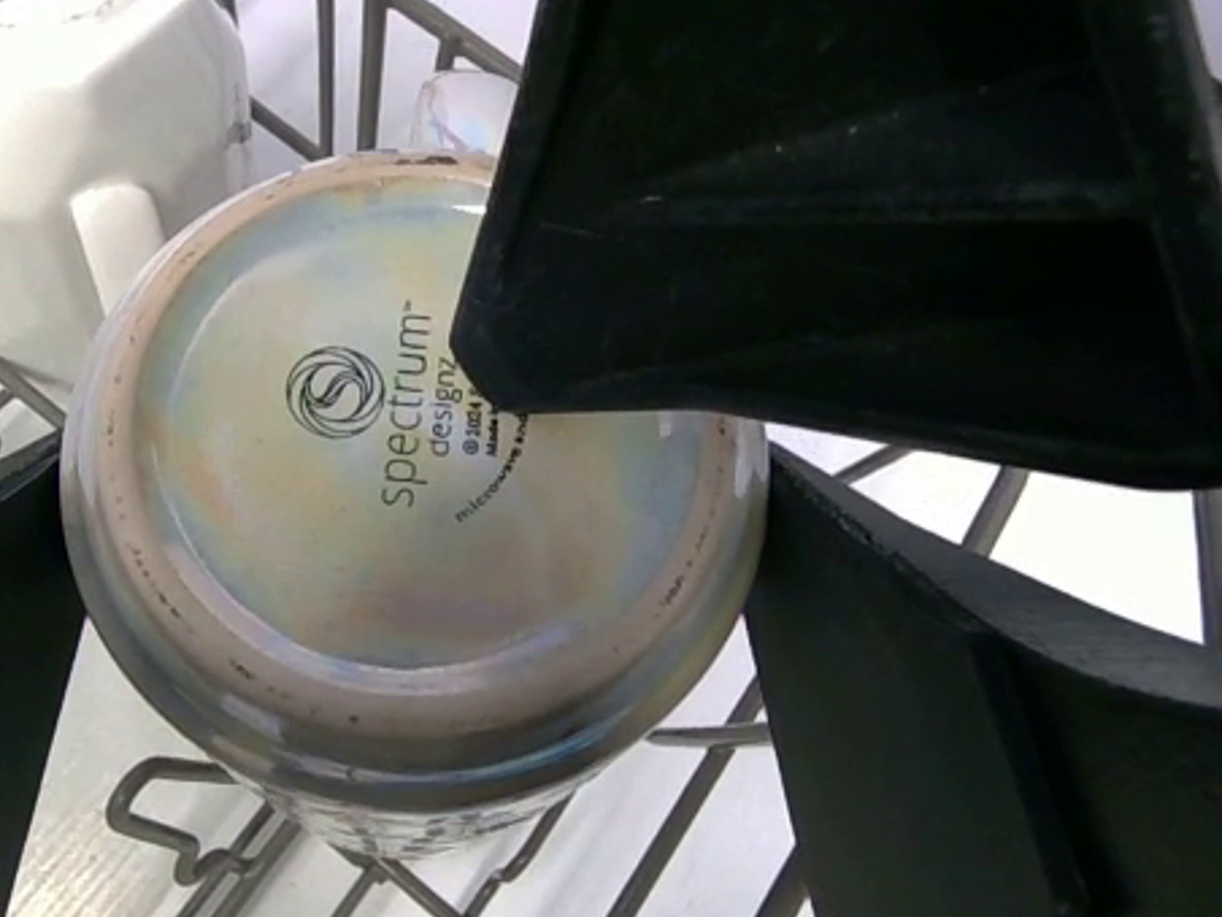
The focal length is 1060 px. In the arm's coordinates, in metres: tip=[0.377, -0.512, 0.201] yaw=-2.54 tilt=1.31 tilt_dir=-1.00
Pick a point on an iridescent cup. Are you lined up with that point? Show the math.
Iridescent cup: pixel (414, 604)
Spot straight below the gripper: (419, 460)
Gap right in the image ≈ -0.003 m
Gap up in the image ≈ -0.025 m
Image right, in the arm's axes = (cos(yaw), sin(yaw)) = (cos(-2.54), sin(-2.54)) = (-0.824, -0.566)
Image up, in the arm's axes = (-sin(yaw), cos(yaw)) = (0.566, -0.824)
Move = gap right × image right + gap up × image up = -0.003 × (-0.824, -0.566) + (-0.025) × (0.566, -0.824) = (-0.012, 0.022) m
Goal = tip + move = (0.377, -0.512) + (-0.012, 0.022) = (0.365, -0.490) m
Length of the move = √((-0.012)² + 0.022²) = 0.025 m
Lined up (within 0.02 m)? 0.025 ≥ 0.02, so no
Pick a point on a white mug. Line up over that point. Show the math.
White mug: pixel (47, 85)
Spot straight below the gripper: (419, 460)
Gap right in the image ≈ -0.066 m
Gap up in the image ≈ 0.068 m
Image right, in the arm's axes = (cos(yaw), sin(yaw)) = (cos(-2.54), sin(-2.54)) = (-0.824, -0.566)
Image up, in the arm's axes = (-sin(yaw), cos(yaw)) = (0.566, -0.824)
Move = gap right × image right + gap up × image up = -0.066 × (-0.824, -0.566) + 0.068 × (0.566, -0.824) = (0.093, -0.019) m
Goal = tip + move = (0.377, -0.512) + (0.093, -0.019) = (0.470, -0.531) m
Length of the move = √(0.093² + (-0.019)²) = 0.095 m
Lined up already (within 0.02 m)? 0.095 ≥ 0.02, so no
